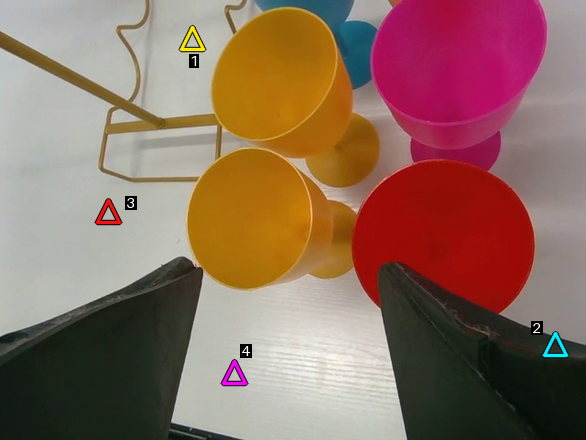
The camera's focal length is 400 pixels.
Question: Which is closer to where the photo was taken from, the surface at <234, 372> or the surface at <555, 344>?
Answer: The surface at <555, 344>.

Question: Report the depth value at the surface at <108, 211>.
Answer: 48.9 cm.

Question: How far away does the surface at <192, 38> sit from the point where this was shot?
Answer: 47.2 cm.

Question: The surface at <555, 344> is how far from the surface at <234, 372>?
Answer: 37.4 cm.

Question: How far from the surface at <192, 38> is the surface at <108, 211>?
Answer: 23.5 cm.

